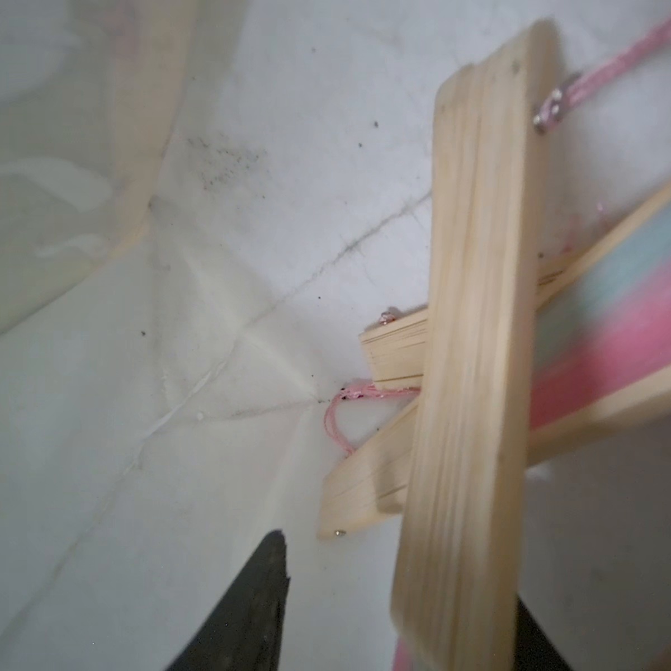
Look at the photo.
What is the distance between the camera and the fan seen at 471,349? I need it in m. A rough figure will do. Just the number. 0.08
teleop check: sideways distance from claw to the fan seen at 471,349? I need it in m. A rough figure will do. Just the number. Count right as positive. 0.02
